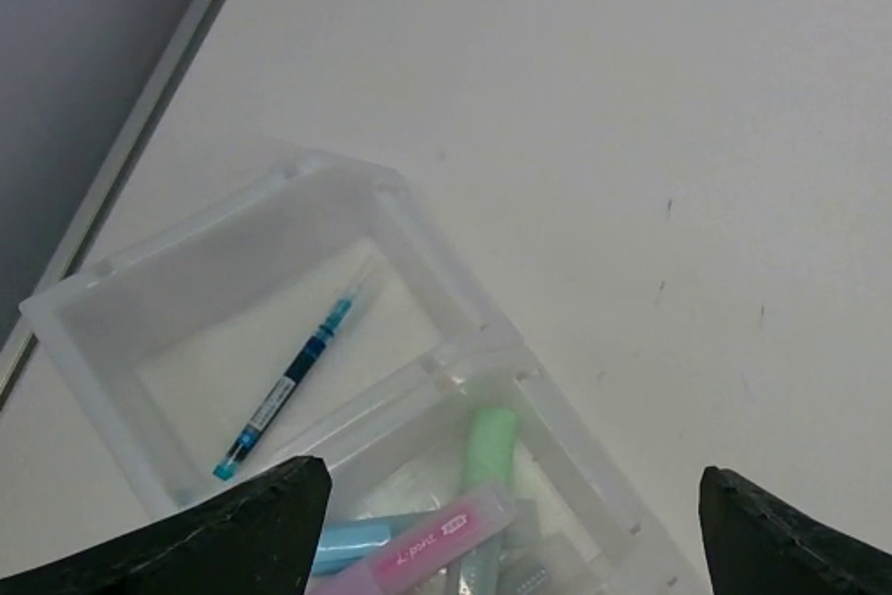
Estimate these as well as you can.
What distance is the green highlighter at x=472, y=578 from the camera at? I need it in metres.
Answer:
about 0.32 m
What's the approach-axis offset to the blue pen at x=354, y=298 from the fingertips? I need it in metres.
Answer:
about 0.20 m
Which way must you shift to be aligned with the blue pen at x=354, y=298: left or right?
Answer:
left
Is the gripper currently to the right of the green highlighter at x=472, y=578, so that it must move left? (yes/no)
Answer:
yes
